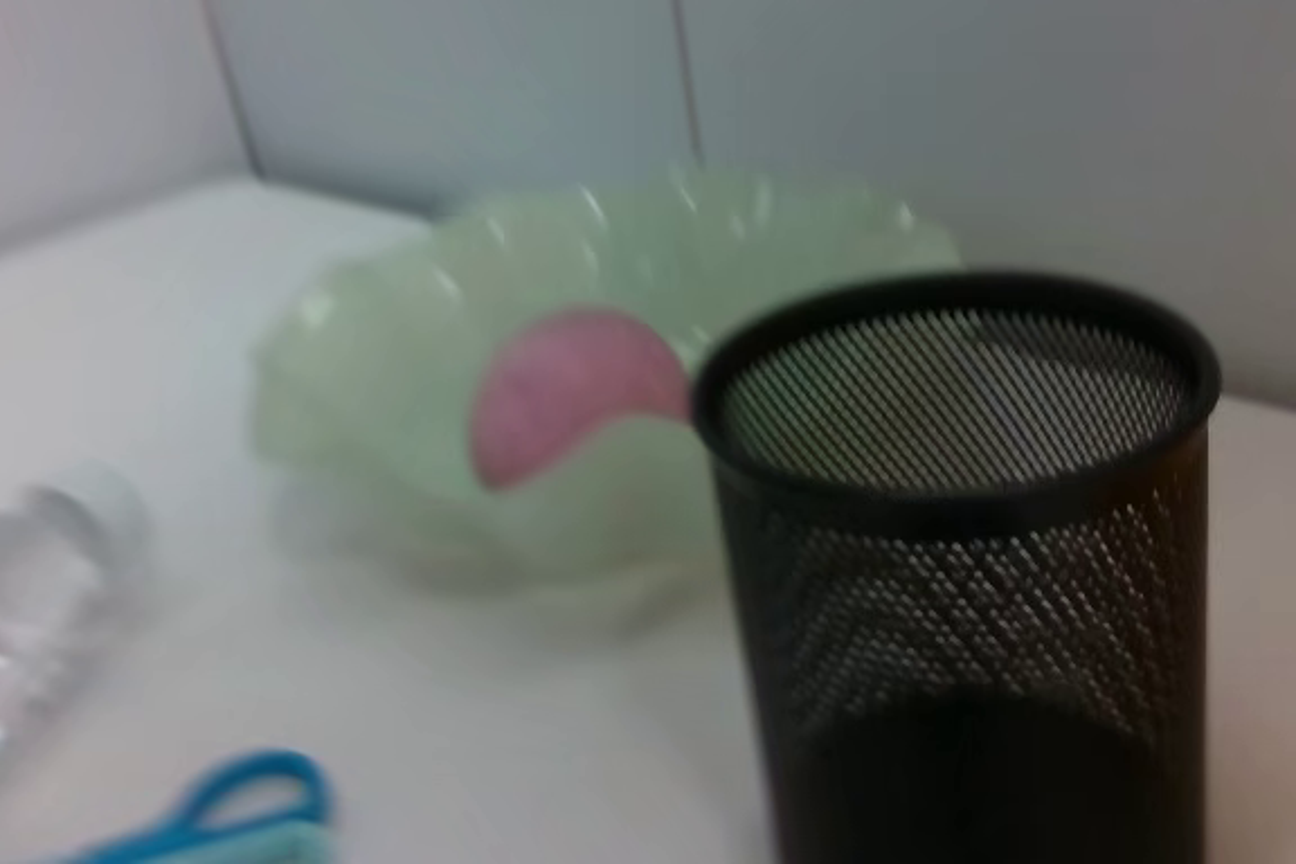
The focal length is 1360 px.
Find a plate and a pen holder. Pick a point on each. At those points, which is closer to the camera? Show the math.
Plate: at (376, 390), depth: about 45.1 cm
Pen holder: at (957, 550), depth: about 19.4 cm
Comparison: 19.4 < 45.1
Closer to the camera: pen holder
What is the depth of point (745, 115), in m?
0.53
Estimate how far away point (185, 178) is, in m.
0.85
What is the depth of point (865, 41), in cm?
46.9
